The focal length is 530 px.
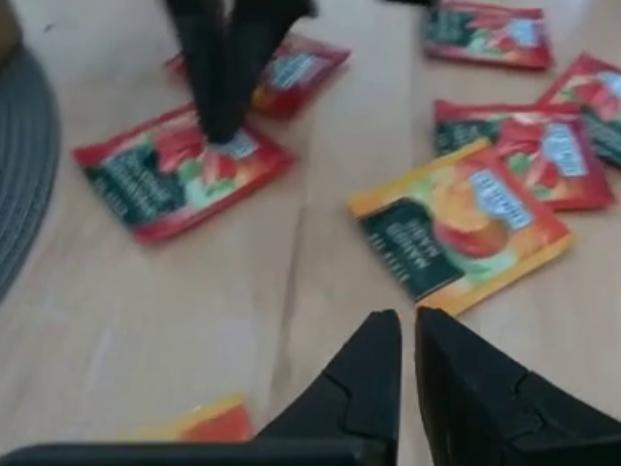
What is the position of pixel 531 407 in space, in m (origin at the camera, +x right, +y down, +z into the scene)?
(0.027, 0.021, 0.062)

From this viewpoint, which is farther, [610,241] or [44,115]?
[44,115]

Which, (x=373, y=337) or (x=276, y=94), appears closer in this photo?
(x=373, y=337)

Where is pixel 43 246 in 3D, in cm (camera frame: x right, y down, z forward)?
(-10.1, 0.5, 21.0)

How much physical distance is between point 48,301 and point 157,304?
38 millimetres

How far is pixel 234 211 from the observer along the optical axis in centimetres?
22.2

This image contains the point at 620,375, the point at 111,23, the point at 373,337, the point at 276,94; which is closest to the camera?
the point at 373,337

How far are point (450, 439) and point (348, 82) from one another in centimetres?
22.6

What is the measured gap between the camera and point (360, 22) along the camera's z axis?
313 mm

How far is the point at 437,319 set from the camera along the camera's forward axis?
96 millimetres

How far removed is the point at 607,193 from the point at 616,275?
42 millimetres

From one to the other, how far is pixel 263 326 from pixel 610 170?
178 millimetres

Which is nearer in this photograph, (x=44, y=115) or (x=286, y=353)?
(x=286, y=353)

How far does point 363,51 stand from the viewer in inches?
11.59

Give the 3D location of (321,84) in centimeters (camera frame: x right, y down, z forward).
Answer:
(0.6, -7.7, 27.4)

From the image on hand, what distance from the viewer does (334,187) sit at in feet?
0.758

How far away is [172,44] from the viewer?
0.962ft

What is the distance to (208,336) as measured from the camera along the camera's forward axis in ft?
0.613

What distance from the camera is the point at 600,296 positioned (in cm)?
19.7

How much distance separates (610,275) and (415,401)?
0.099 meters

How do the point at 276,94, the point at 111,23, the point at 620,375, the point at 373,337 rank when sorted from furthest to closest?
1. the point at 111,23
2. the point at 276,94
3. the point at 620,375
4. the point at 373,337

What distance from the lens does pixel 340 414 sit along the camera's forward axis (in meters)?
0.064

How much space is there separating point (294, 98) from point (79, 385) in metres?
0.157
